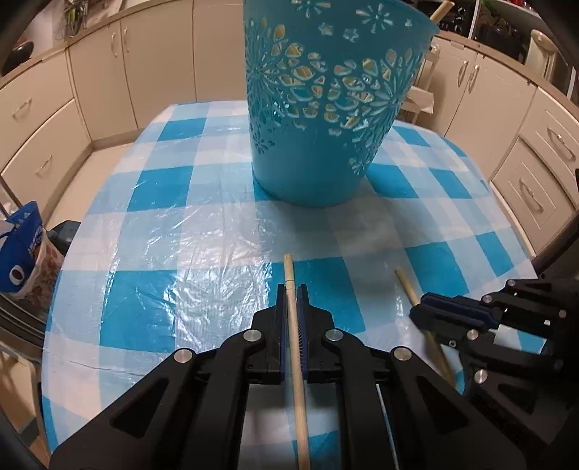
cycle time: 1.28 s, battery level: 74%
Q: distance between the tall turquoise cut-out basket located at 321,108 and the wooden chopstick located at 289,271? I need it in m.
0.098 meters
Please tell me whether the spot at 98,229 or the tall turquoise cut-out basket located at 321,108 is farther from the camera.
the spot at 98,229
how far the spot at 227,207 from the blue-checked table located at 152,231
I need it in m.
0.064 meters
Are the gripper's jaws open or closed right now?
The black jaws look closed or nearly closed, with their tips almost together around a thin stick.
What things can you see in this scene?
I can see a tall holder with a cut-out flower pattern, thin wooden sticks, a checked tablecloth, black gripper parts, and cabinets in the background.
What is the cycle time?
1.28 s
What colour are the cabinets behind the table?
The cabinets are cream or off-white.
